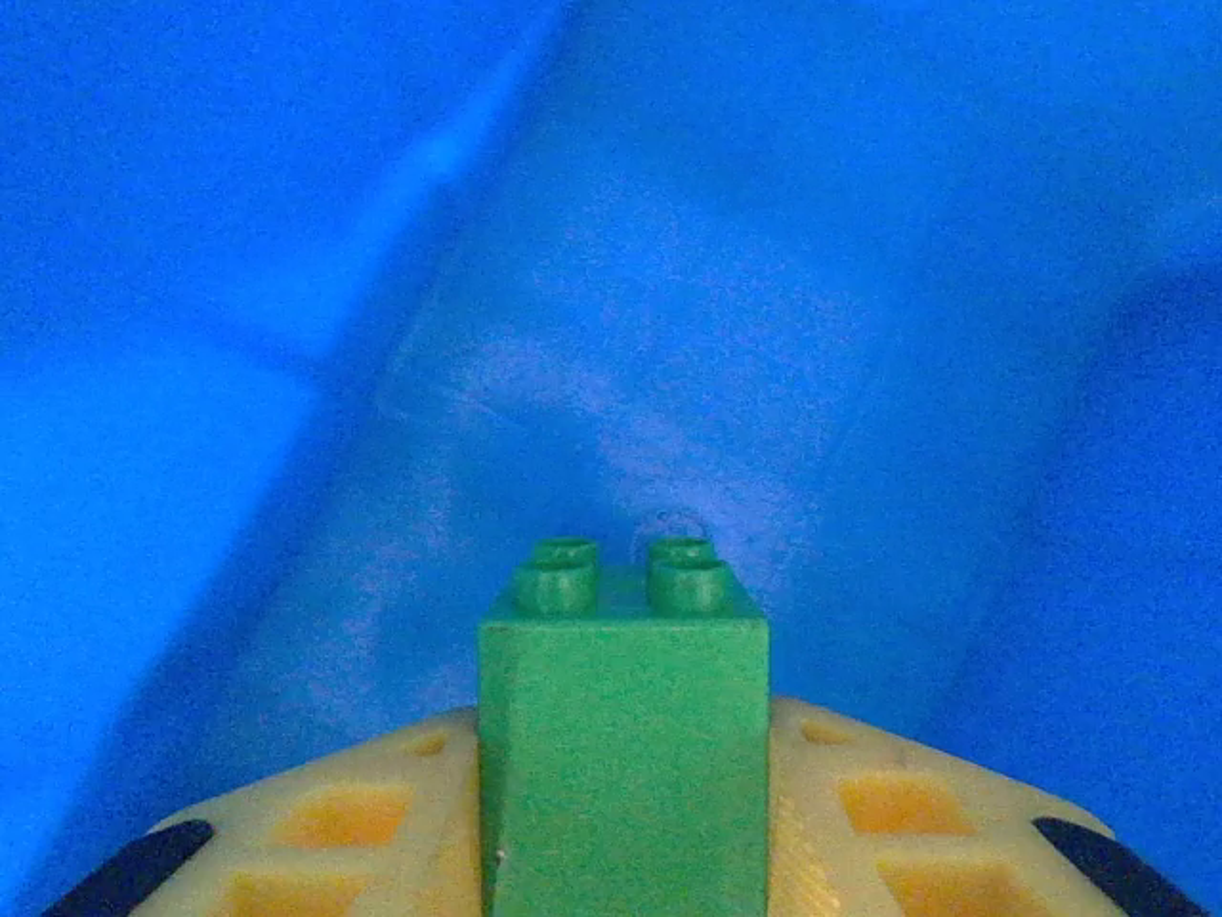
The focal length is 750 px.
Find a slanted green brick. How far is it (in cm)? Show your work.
Pixel: (621, 673)
Edges: (480, 727), (766, 727)
Span in the image = 766 - 480 = 286 px
True span ≈ 2.9 cm
Depth = focal length × true span / span in the image = 750 × 2.9 / 286 = 7.6 cm
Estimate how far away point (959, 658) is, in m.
0.150
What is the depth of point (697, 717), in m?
0.076
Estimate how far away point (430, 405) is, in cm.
13.8
